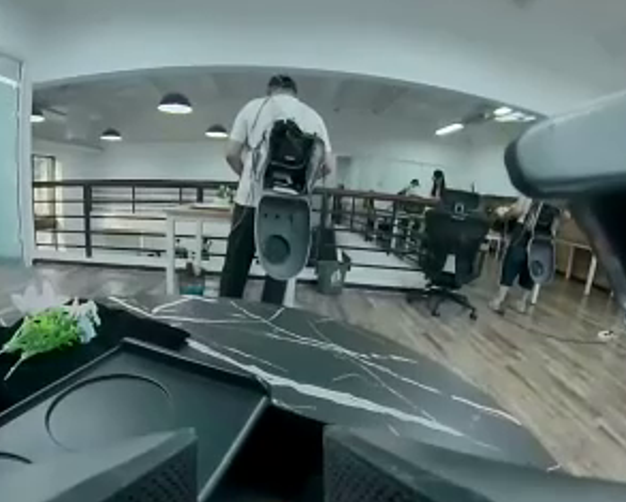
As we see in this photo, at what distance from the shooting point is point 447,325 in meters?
2.598

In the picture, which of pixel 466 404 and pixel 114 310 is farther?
pixel 114 310

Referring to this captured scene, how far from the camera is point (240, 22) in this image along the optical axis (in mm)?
2742

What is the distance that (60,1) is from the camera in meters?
2.404

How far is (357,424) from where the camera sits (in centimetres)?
29.9

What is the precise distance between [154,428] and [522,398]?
2.091 meters

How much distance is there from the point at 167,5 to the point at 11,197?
8.506ft

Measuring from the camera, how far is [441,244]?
2622 mm

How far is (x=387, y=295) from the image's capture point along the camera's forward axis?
318.1cm

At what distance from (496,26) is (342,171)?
281.8 cm

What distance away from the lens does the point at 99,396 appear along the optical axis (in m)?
0.177

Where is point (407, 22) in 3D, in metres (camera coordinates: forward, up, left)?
(2.907, 2.274, -0.996)

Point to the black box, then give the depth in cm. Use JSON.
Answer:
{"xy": [80, 421], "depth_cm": 15.1}

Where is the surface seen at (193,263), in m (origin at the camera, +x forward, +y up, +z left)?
(3.046, -0.119, 1.181)

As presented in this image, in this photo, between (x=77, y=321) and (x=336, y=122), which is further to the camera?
(x=336, y=122)

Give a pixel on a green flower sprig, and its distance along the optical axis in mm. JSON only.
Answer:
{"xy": [52, 332], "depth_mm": 311}

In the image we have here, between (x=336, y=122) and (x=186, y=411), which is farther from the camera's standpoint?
(x=336, y=122)

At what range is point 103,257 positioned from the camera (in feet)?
10.295

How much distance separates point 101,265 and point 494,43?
4.905 meters
